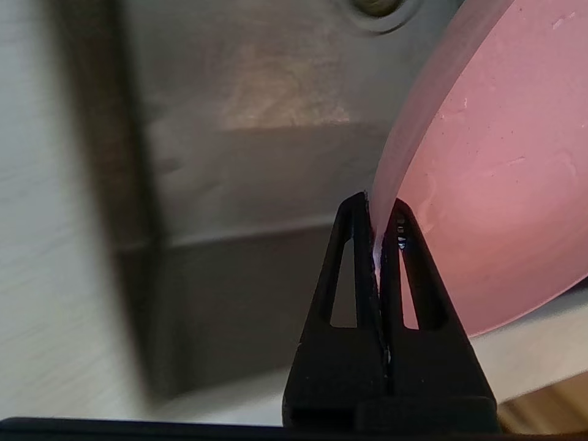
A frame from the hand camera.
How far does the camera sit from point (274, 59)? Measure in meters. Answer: Its depth is about 0.409 m.
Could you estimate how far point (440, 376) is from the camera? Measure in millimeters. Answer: Around 71 mm.
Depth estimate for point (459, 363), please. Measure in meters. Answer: Around 0.073 m.
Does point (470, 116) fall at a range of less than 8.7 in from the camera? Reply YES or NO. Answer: YES.
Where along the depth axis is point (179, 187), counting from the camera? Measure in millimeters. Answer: It's roughly 422 mm from the lens.
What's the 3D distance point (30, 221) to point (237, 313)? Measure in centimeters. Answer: Best guess: 20.2 cm.
